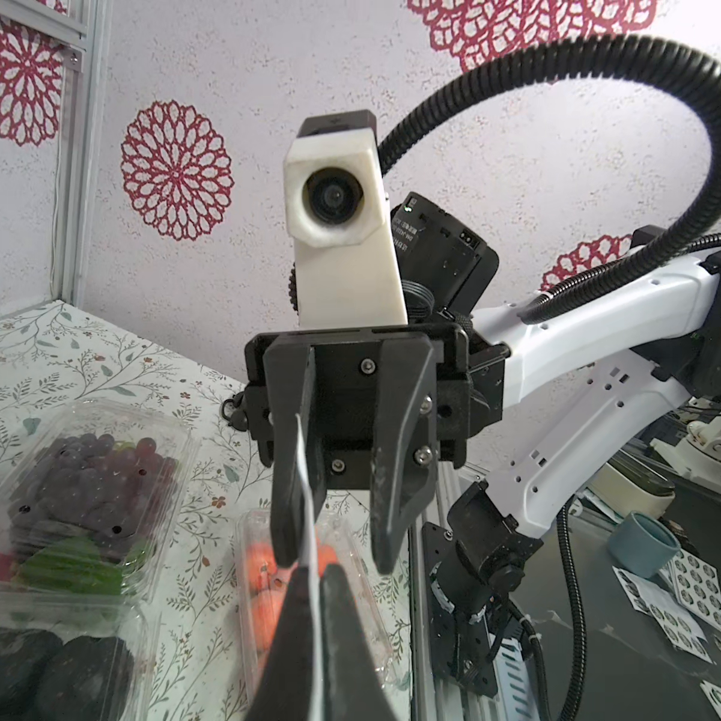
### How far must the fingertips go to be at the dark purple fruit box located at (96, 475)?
approximately 36.1cm

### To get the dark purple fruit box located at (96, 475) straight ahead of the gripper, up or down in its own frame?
down

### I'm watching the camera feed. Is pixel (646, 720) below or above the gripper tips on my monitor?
below

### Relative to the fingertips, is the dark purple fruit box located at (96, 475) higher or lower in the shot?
higher

